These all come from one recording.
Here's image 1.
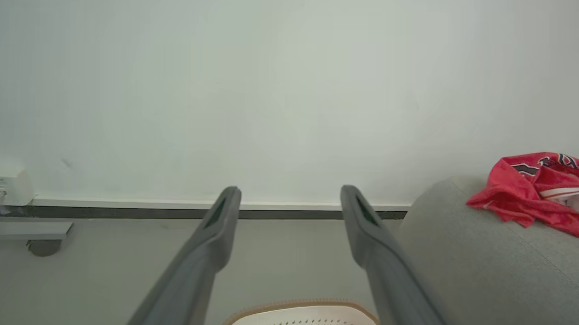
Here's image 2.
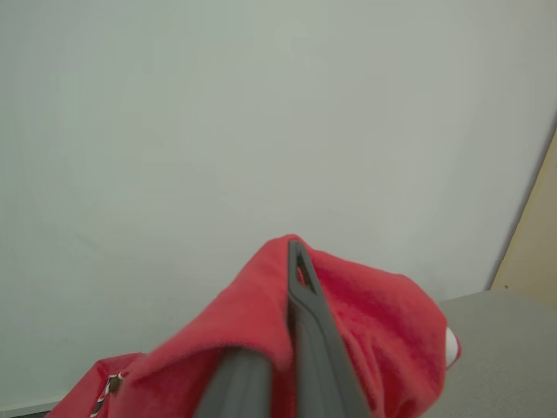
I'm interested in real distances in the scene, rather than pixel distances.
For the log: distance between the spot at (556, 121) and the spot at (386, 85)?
approx 66.2 cm
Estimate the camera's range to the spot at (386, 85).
I'd estimate 60.2 cm.
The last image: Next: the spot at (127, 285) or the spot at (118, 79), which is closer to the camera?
The spot at (118, 79) is in front.
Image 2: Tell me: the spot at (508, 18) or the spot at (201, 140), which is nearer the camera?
Closer: the spot at (201, 140)
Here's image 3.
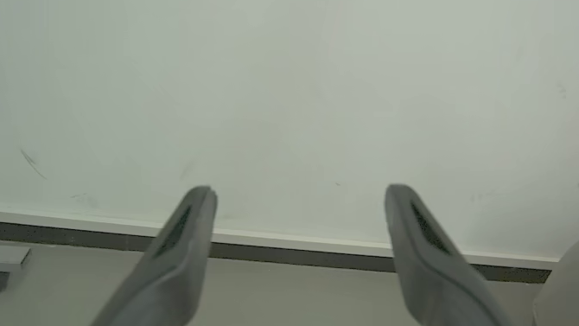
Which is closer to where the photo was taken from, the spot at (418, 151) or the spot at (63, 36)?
The spot at (63, 36), it seems.
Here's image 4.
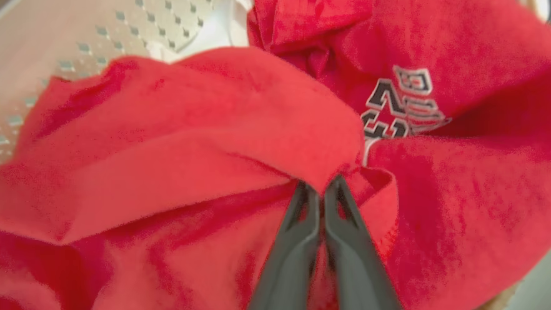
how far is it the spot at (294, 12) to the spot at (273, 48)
About 2.4 cm, straight-line.
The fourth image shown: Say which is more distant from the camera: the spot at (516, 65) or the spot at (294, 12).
The spot at (294, 12) is further away.
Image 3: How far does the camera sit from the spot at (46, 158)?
72.1 cm, roughly.
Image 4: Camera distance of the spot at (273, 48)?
The spot at (273, 48) sits about 18.5 cm away.
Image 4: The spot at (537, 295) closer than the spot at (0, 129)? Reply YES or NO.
NO
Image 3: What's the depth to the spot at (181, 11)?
Looks like 62.6 cm.
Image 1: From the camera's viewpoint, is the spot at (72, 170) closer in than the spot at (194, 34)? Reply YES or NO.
NO
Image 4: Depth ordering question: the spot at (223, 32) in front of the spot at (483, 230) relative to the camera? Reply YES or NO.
NO
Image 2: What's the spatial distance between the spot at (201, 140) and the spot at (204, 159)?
roughly 3.4 cm
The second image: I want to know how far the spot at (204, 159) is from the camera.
Estimated at 52.9 cm.
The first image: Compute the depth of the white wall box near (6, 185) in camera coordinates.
About 55.1 cm from the camera.
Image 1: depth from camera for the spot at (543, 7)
I'd say 64.4 cm.
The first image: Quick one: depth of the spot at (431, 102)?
Maybe 73.0 cm.
